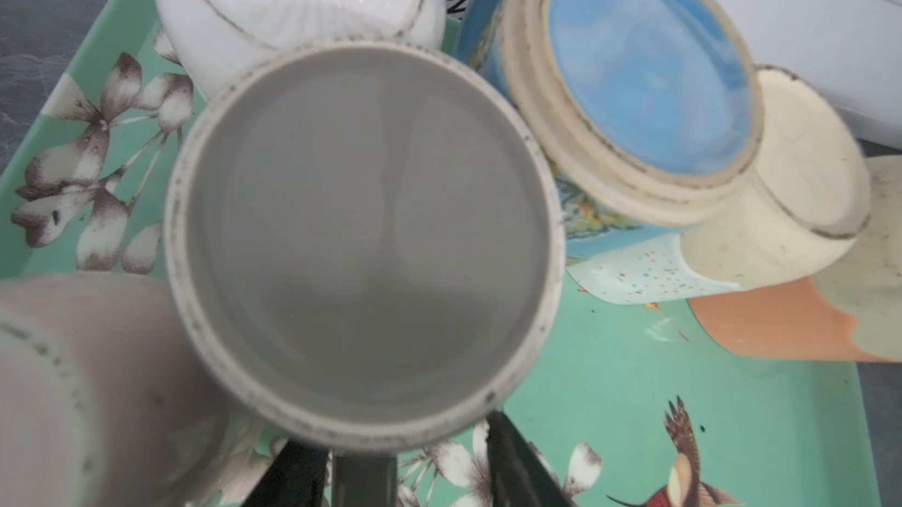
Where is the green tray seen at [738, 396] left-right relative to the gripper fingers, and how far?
Just about 19.3 centimeters to the right.

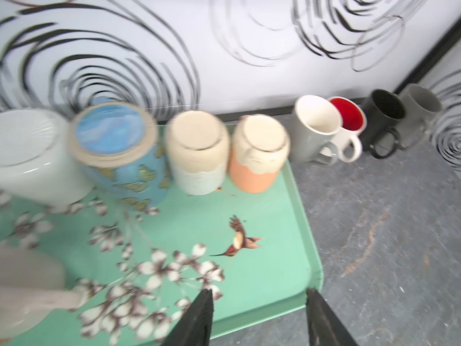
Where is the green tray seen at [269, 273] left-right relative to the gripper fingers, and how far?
Just about 1.5 centimeters to the right.

